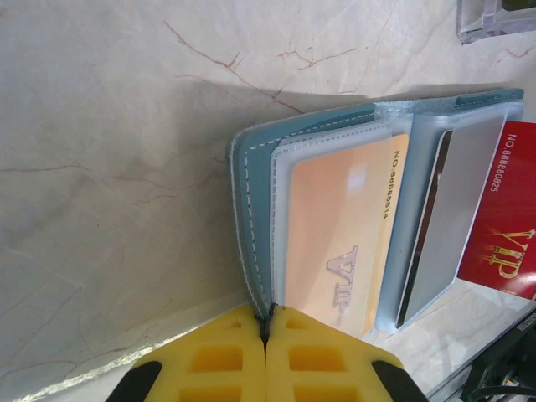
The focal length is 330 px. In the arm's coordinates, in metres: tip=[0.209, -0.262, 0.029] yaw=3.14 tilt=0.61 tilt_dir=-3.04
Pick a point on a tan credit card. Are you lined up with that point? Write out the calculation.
Tan credit card: at (343, 190)
Spot straight below the gripper: (240, 300)
Offset right in the image ≈ 0.028 m
Offset up in the image ≈ 0.035 m
Image right, in the arm's axes = (cos(yaw), sin(yaw)) = (cos(3.14), sin(3.14)) = (-1.000, 0.002)
Image up, in the arm's axes = (-sin(yaw), cos(yaw)) = (-0.002, -1.000)
Move = offset right · image right + offset up · image up = 0.028 · (-1.000, 0.002) + 0.035 · (-0.002, -1.000) = (-0.028, -0.035) m
New position = tip + move = (0.209, -0.262) + (-0.028, -0.035) = (0.181, -0.297) m
Distance to move = √((-0.028)² + (-0.035)²) = 0.045 m
Lined up (within 0.02 m)? 0.045 ≥ 0.02, so no
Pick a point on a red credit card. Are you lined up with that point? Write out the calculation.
Red credit card: at (499, 257)
Spot straight below the gripper: (240, 300)
Offset right in the image ≈ 0.128 m
Offset up in the image ≈ -0.018 m (measured parallel to the ground, though from here the point appears above the landing spot)
Image right, in the arm's axes = (cos(yaw), sin(yaw)) = (cos(3.14), sin(3.14)) = (-1.000, 0.002)
Image up, in the arm's axes = (-sin(yaw), cos(yaw)) = (-0.002, -1.000)
Move = offset right · image right + offset up · image up = 0.128 · (-1.000, 0.002) + (-0.018) · (-0.002, -1.000) = (-0.128, 0.018) m
New position = tip + move = (0.209, -0.262) + (-0.128, 0.018) = (0.081, -0.244) m
Distance to move = √((-0.128)² + 0.018²) = 0.129 m
Lined up (within 0.02 m)? 0.129 ≥ 0.02, so no
